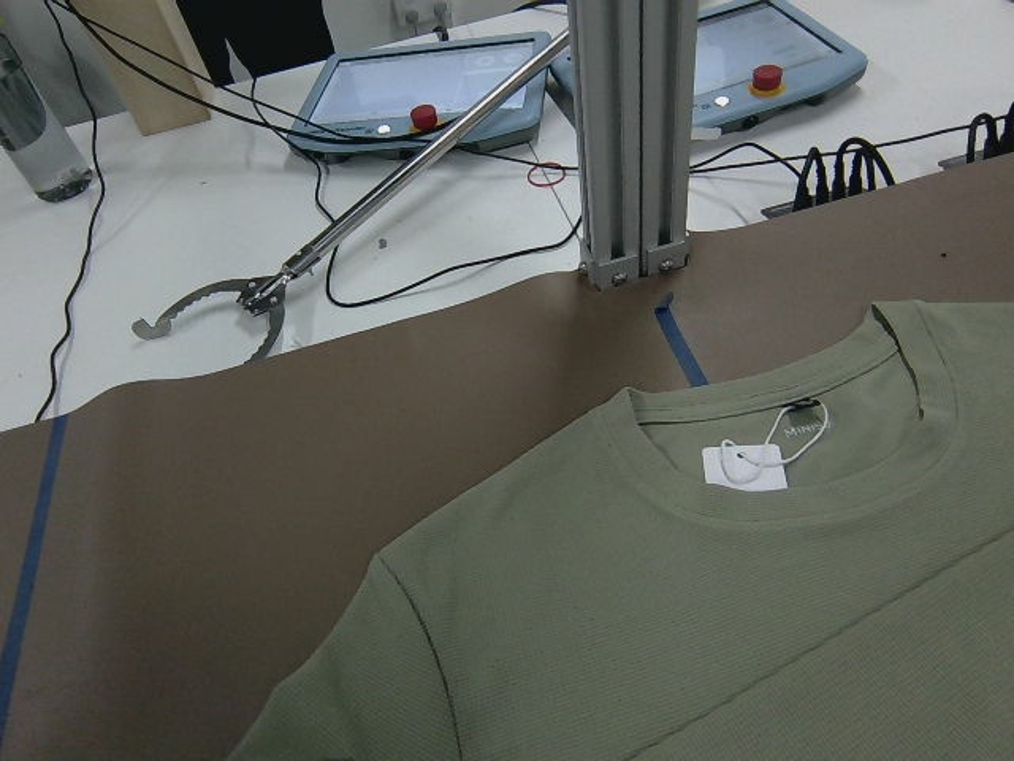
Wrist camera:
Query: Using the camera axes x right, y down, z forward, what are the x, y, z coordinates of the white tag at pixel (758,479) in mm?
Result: (130, 53, 384)
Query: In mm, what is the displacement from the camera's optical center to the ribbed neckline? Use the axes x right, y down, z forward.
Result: (229, -29, 432)
